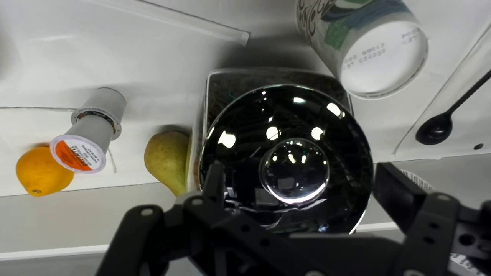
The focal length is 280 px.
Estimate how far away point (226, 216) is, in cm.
9.9
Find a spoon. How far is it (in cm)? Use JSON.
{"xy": [434, 132], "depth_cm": 37.9}
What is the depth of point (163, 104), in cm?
34.9
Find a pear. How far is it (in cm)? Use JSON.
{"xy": [166, 150], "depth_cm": 33.9}
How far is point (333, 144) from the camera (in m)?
0.203
